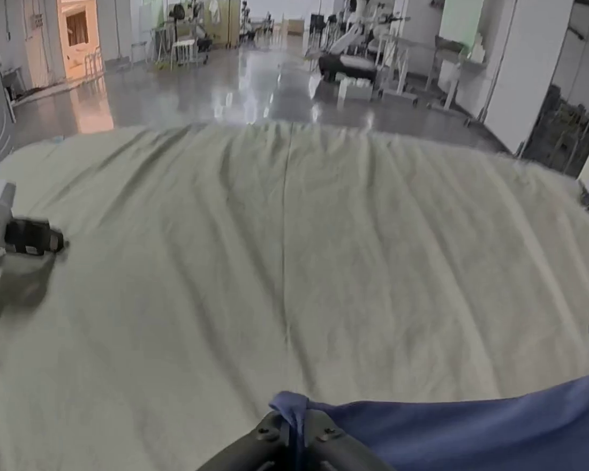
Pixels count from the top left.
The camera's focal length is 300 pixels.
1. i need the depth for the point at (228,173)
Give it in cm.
The depth is 47.6 centimetres.
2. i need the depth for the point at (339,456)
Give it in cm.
The depth is 6.6 centimetres.
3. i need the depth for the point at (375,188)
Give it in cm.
The depth is 46.2 centimetres.
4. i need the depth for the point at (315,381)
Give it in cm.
The depth is 21.8 centimetres.
